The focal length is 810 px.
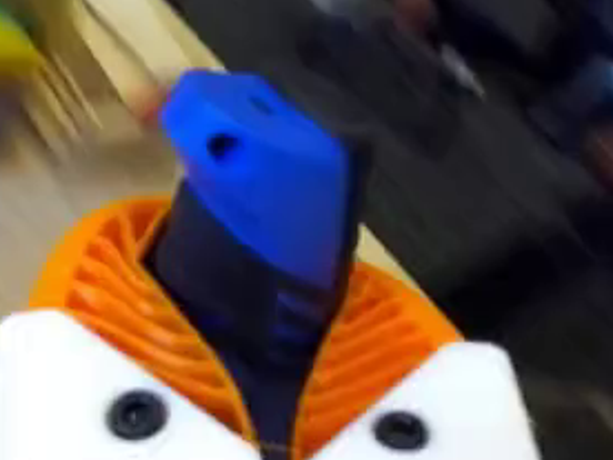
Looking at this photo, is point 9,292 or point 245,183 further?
point 9,292

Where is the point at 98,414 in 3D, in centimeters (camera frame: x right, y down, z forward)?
(-3.0, 2.7, 11.7)

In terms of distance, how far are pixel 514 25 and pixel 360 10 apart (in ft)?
1.656

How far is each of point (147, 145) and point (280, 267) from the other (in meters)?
0.400

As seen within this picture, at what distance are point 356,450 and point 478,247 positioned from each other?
2413 mm

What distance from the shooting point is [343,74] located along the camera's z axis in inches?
101.44

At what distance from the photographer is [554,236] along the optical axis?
154.0cm

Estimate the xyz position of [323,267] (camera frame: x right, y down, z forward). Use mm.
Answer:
(3, 7, 153)

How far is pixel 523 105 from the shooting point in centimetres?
328.7

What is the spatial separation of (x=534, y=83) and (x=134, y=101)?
9.729ft

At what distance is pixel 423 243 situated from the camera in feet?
7.553

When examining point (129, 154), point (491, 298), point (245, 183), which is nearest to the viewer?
point (245, 183)

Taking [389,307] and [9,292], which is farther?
[9,292]

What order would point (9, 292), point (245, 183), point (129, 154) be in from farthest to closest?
point (129, 154), point (9, 292), point (245, 183)

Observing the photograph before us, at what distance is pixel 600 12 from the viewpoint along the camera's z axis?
3.200 meters

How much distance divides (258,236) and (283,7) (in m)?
2.559

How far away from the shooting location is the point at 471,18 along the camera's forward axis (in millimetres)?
2419

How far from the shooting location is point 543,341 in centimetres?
236.2

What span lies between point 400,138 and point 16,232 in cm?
216.4

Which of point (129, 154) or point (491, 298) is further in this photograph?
point (491, 298)

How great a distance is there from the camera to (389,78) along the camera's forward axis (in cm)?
274.4

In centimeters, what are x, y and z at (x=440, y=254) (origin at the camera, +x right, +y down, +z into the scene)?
(37.9, 6.8, 233.0)

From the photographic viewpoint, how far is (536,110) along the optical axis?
3.237 metres
